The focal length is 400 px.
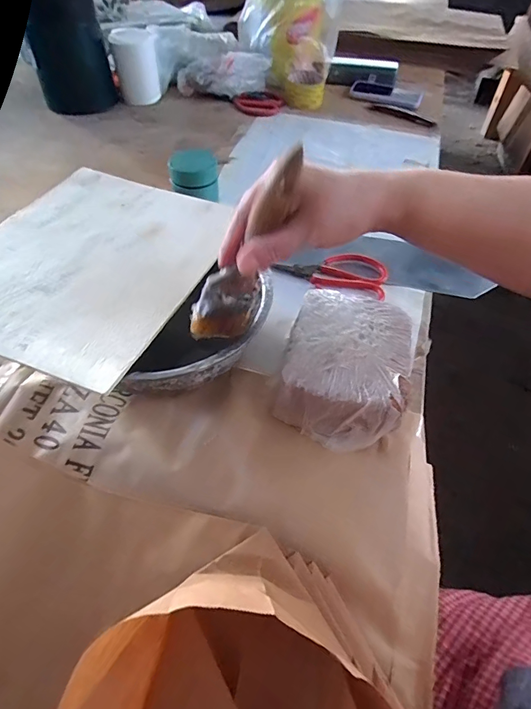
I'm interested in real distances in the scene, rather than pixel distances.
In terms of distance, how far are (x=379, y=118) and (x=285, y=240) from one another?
2.546 ft

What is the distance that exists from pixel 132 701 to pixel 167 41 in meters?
1.063

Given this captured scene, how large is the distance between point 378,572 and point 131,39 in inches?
39.36

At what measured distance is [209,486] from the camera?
336 millimetres

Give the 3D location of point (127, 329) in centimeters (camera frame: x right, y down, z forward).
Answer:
(-12.1, -2.2, 35.6)

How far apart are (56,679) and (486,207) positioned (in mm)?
423

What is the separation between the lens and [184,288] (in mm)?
393

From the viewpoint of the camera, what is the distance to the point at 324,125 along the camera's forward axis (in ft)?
2.782

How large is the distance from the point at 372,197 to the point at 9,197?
2.053 ft

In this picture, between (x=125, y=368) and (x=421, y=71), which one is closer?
(x=125, y=368)

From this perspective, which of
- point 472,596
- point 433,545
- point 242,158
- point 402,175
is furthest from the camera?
point 242,158

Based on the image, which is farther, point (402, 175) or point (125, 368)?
point (125, 368)

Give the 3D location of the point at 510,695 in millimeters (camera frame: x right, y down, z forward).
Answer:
(171, 238, 282)

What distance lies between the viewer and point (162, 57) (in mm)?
859

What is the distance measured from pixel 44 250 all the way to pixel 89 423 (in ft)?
0.631

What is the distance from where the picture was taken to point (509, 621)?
1.232ft

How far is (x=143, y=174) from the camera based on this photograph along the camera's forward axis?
0.734 metres

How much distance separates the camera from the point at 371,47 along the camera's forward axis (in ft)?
3.534

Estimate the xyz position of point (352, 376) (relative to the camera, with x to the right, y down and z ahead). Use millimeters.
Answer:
(77, 19, 358)

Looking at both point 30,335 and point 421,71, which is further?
point 421,71

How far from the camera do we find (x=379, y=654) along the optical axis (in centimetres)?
28.0

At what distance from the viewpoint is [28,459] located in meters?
0.320

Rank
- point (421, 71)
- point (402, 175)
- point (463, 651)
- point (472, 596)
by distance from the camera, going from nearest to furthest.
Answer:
point (402, 175), point (463, 651), point (472, 596), point (421, 71)
